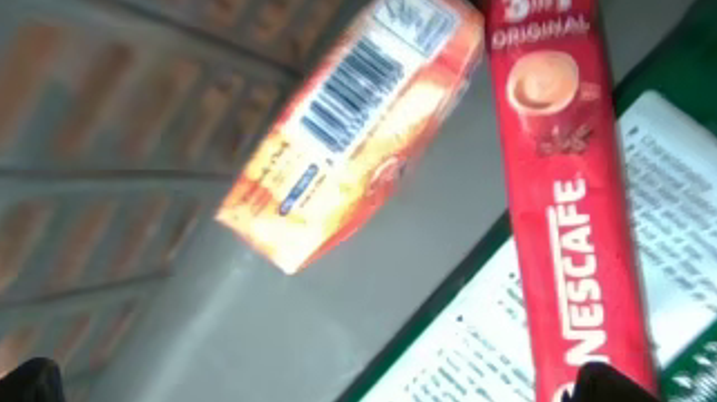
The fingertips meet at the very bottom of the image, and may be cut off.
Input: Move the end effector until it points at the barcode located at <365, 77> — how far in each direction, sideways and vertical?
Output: Right: 0.5 in, up: 0.5 in
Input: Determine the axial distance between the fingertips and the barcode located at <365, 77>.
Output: 3.5 in
